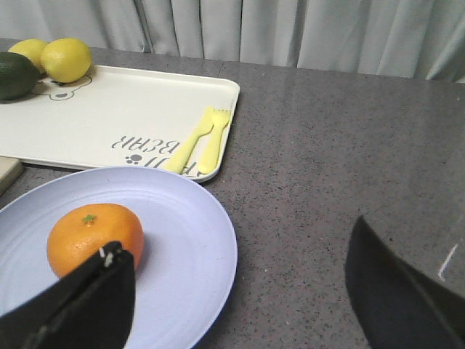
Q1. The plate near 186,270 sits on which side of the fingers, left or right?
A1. Left

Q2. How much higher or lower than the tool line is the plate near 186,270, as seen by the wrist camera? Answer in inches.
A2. Down 5.0 inches

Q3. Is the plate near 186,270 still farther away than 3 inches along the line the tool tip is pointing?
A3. Yes

